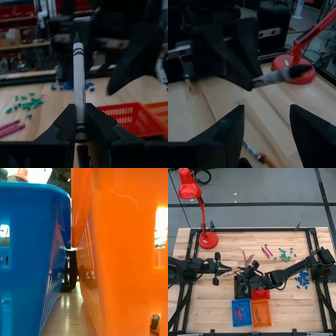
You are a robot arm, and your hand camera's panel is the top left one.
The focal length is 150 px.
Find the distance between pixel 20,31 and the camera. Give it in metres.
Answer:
2.568 metres
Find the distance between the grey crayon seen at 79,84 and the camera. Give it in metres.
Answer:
0.115 metres
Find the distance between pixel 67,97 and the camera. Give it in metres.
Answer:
0.549 metres
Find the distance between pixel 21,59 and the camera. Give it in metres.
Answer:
2.463 metres
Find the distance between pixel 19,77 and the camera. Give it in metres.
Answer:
0.736 metres
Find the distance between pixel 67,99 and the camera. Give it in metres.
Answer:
0.534 metres
